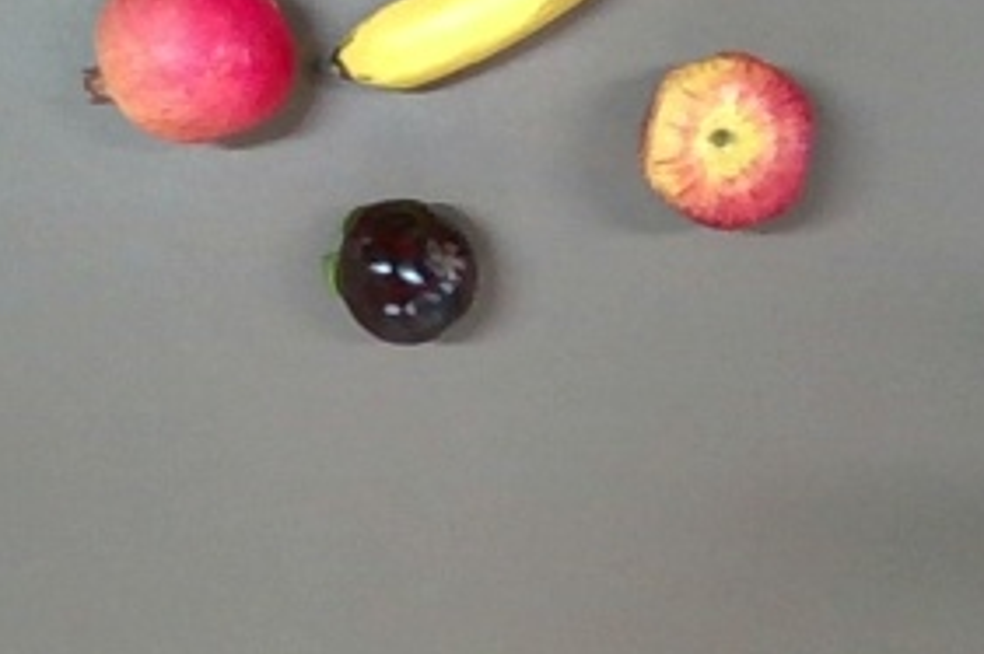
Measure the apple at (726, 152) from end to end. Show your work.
Real size ≈ 6.6 cm
Edges: (712, 226), (746, 58)
Size in the image = sqrt((746 - 712)^2 + (226 - 58)^2) = 171 px
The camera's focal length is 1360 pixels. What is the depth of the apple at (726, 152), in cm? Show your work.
Distance = focal length * real size / size in the image = 1360 * 6.6 / 171 = 52.5 cm
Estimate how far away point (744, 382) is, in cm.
60.0
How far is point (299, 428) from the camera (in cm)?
62.3
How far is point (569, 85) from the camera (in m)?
0.591
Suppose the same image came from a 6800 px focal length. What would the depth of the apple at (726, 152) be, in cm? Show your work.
Distance = focal length * real size / size in the image = 6800 * 6.6 / 171 = 262.5 cm
